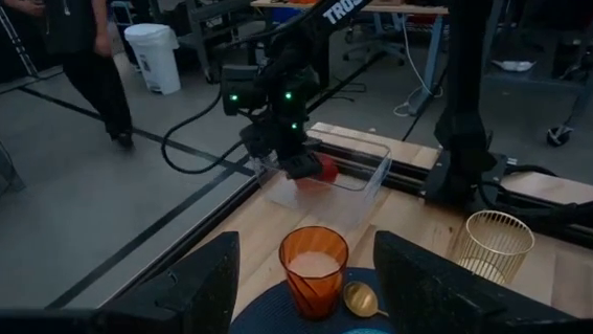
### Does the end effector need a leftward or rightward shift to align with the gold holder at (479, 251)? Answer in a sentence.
Relative to my fingers, the gold holder at (479, 251) is on my right.

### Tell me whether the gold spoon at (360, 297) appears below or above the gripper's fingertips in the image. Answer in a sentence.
The gold spoon at (360, 297) appears below the gripper's fingertips in the image.

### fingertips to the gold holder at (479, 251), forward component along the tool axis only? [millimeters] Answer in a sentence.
The forward offset of the gold holder at (479, 251) from the gripper's fingertips along the tool axis is 292 mm.

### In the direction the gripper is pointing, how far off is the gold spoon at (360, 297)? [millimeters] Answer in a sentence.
The remaining forward travel before the fingers are even with the gold spoon at (360, 297) is 306 mm.

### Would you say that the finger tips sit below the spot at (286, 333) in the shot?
No.

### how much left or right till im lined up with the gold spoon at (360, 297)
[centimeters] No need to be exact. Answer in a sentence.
In the left-right direction, the gold spoon at (360, 297) is displaced from the claw by 10 cm right.

